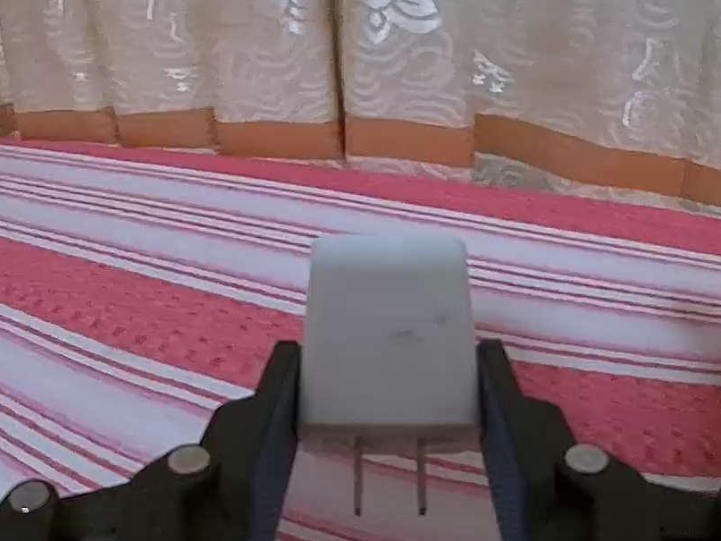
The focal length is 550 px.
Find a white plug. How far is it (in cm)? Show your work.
Location: (387, 337)
Opposite edges: (300, 372), (477, 372)
Apparent size = 477 - 300 = 177 px
Actual size ~ 3.5 cm
Depth = focal length * actual size / apparent size = 550 * 3.5 / 177 = 10.9 cm
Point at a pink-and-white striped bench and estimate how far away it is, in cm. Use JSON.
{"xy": [47, 324], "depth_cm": 22.5}
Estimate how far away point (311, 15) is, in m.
0.327
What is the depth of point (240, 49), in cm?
34.7
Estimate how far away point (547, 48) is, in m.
0.332
